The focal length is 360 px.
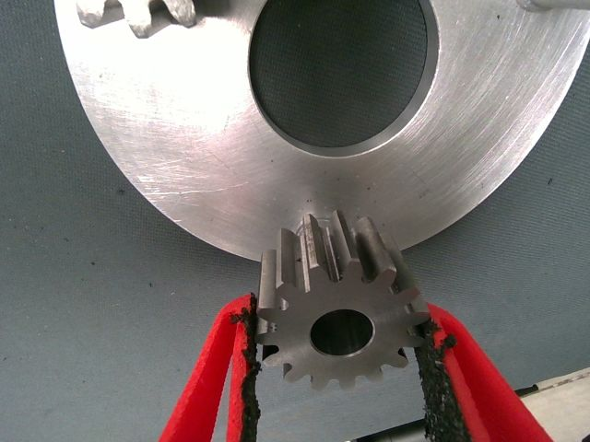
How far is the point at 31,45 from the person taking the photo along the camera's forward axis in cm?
8.6

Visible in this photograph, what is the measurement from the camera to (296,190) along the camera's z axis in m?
0.11

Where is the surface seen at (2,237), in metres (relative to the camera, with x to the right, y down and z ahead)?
(-0.096, 0.004, 0.114)

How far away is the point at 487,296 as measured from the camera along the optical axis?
16.5 cm

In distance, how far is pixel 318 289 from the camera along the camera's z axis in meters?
0.08

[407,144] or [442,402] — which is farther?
[407,144]

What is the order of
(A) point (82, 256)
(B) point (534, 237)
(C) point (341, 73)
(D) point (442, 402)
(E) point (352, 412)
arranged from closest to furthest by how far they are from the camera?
(D) point (442, 402), (C) point (341, 73), (A) point (82, 256), (B) point (534, 237), (E) point (352, 412)

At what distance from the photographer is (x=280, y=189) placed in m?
0.11

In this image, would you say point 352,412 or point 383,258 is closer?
point 383,258

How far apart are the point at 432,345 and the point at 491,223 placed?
79mm

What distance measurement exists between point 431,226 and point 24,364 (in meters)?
0.17

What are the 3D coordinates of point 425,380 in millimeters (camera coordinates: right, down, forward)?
(30, 38, 86)

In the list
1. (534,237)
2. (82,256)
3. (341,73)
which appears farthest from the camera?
(534,237)

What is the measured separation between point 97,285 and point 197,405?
85 mm

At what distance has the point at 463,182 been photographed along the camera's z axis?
0.12 m

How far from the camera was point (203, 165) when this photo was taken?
4.02 inches

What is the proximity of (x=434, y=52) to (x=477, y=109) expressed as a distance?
22 mm

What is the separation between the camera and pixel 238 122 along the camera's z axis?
3.81 inches

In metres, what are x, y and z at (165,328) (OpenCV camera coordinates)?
(-0.056, 0.043, 0.146)

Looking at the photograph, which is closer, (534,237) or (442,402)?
(442,402)

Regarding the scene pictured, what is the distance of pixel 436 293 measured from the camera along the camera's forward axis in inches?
6.24

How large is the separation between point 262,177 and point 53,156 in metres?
0.06

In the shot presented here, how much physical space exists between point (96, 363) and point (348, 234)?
0.13 metres
